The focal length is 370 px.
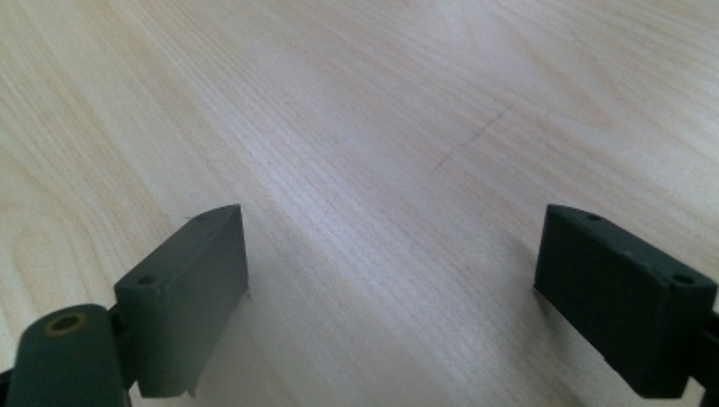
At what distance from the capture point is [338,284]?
0.102 metres

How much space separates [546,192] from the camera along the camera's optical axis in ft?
0.380

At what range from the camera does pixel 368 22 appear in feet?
0.510

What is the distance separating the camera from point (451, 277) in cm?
10.3

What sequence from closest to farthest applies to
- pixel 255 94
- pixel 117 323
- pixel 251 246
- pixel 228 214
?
1. pixel 117 323
2. pixel 228 214
3. pixel 251 246
4. pixel 255 94

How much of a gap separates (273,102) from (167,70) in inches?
1.84

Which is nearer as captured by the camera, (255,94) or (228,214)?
(228,214)

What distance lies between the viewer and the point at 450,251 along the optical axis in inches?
4.18

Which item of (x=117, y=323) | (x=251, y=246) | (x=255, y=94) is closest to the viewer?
(x=117, y=323)

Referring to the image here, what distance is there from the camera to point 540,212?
4.42 inches

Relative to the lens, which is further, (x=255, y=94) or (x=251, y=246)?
(x=255, y=94)

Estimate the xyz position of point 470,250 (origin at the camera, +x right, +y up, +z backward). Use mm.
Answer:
(32, -14, -106)

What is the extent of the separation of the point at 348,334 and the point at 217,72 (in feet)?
0.359

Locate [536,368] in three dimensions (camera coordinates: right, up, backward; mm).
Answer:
(44, -41, -91)

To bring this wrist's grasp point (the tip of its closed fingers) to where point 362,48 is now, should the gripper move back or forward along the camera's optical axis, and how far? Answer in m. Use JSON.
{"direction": "forward", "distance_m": 0.035}

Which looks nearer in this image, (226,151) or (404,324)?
(404,324)

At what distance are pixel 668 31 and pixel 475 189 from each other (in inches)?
4.70

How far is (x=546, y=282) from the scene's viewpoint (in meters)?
0.091

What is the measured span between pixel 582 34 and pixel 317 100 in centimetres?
11.4

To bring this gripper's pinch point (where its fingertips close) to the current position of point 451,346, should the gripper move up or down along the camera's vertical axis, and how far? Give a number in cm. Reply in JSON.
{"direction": "down", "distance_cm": 3.0}

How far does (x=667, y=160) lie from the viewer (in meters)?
0.121

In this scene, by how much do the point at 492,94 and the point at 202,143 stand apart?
0.344 feet

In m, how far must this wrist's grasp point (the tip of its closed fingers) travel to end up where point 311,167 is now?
0.031

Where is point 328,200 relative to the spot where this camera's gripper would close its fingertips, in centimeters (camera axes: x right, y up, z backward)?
(-1.8, 0.7, -0.2)

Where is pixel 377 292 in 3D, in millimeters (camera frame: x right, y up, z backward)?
(5, -24, -101)

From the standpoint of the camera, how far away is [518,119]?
13.0 cm

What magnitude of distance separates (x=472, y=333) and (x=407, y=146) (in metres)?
0.062
